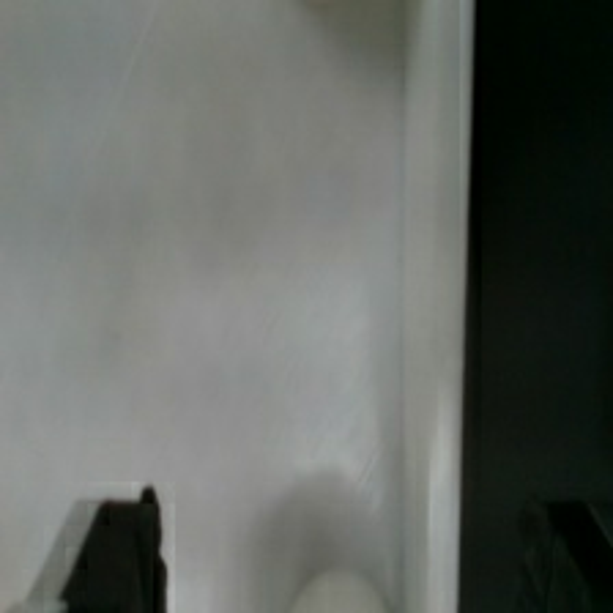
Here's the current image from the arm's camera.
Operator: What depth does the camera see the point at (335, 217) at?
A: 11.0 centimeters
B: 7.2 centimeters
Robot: A
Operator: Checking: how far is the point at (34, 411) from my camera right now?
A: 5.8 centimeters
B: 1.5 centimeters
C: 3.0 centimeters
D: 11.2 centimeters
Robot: D
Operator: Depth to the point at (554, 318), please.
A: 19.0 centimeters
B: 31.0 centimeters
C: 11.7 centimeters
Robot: C
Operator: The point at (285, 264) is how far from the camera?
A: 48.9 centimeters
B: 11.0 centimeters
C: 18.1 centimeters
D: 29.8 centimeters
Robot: B
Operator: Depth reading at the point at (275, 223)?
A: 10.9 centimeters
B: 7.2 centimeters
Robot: A
